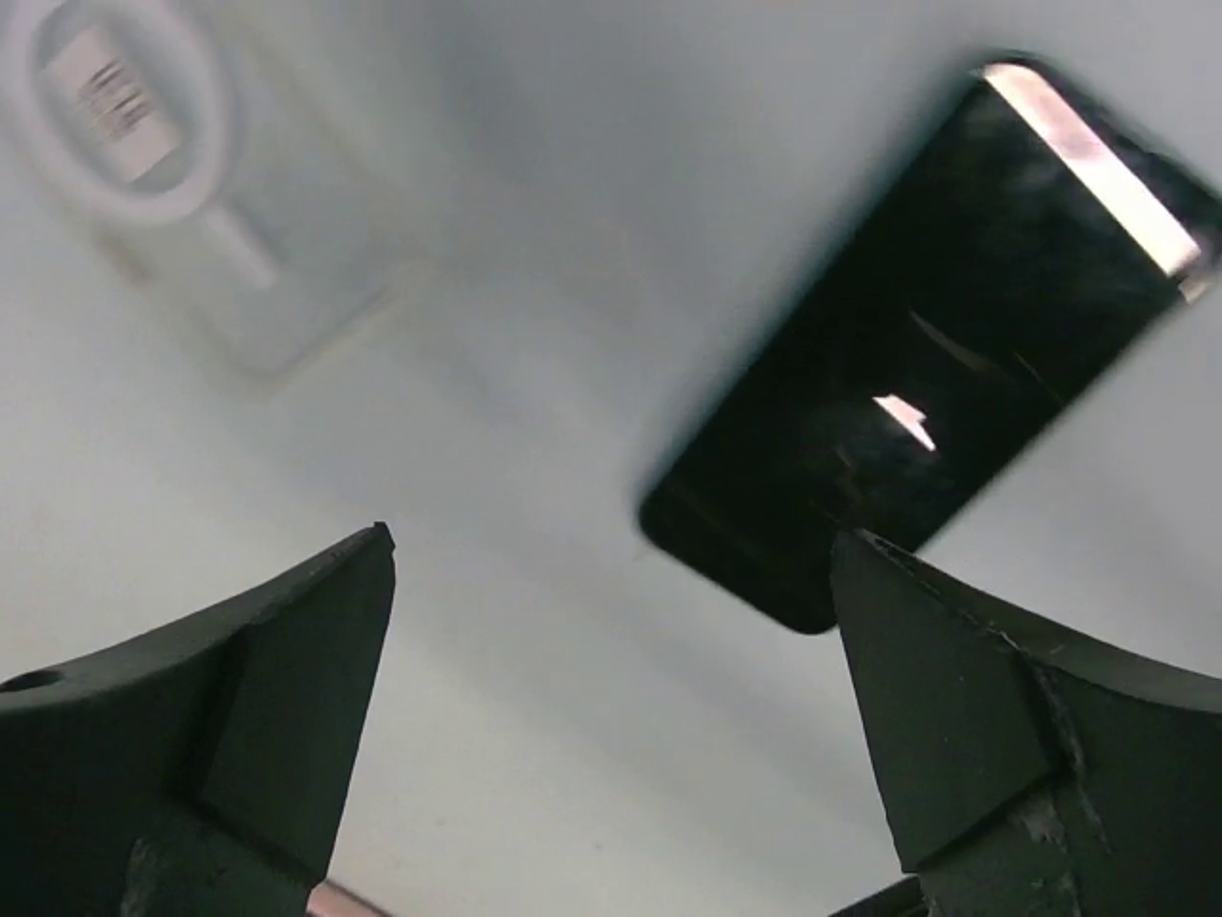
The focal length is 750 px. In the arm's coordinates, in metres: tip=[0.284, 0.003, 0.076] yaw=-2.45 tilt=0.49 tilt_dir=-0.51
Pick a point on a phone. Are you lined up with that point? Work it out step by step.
Phone: at (1037, 234)
Spot straight below the gripper: (657, 433)
Gap right in the picture ~ 0.084 m
Gap up in the picture ~ 0.055 m
Picture right, in the arm's axes = (cos(yaw), sin(yaw)) = (cos(-2.45), sin(-2.45)) = (-0.770, -0.638)
Picture up, in the arm's axes = (-sin(yaw), cos(yaw)) = (0.638, -0.770)
Move = gap right * picture right + gap up * picture up = 0.084 * (-0.770, -0.638) + 0.055 * (0.638, -0.770) = (-0.030, -0.096) m
Goal = tip + move = (0.284, 0.003) + (-0.030, -0.096) = (0.254, -0.093) m
Length of the move = sqrt((-0.030)**2 + (-0.096)**2) = 0.101 m
Lined up (within 0.02 m)? 0.101 >= 0.02, so no
